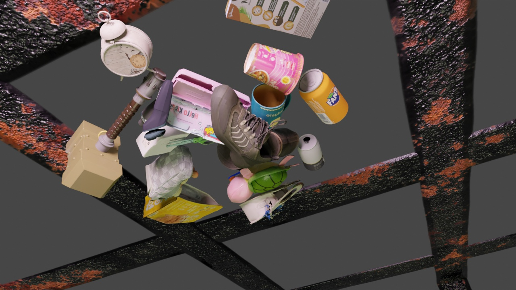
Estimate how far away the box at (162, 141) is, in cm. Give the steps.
Edges: (138, 147), (189, 134)
Actual span across the view ≈ 13.5 cm
Apparent span = √((189 − 138)² + (147 − 134)²) = 53 px
Focal length ≈ 370 px
Depth = focal length × actual span / apparent span = 370 × 13.5 / 53 = 94.2 cm
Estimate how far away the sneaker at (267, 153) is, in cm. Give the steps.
Edges: (219, 159), (298, 137)
Actual span across the view ≈ 23.1 cm
Apparent span = √((298 − 219)² + (159 − 137)²) = 82 px
Depth = focal length × actual span / apparent span = 370 × 23.1 / 82 = 104.2 cm
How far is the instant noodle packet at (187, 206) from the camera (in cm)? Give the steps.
Edges: (144, 216), (210, 195)
Actual span across the view ≈ 23.6 cm
Apparent span = √((210 − 144)² + (216 − 195)²) = 69 px
Depth = focal length × actual span / apparent span = 370 × 23.6 / 69 = 126.6 cm
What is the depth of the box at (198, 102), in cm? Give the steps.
Edges: (173, 78), (247, 108)
Actual span across the view ≈ 19.9 cm
Apparent span = √((247 − 173)² + (108 − 78)²) = 80 px
Depth = focal length × actual span / apparent span = 370 × 19.9 / 80 = 92.0 cm
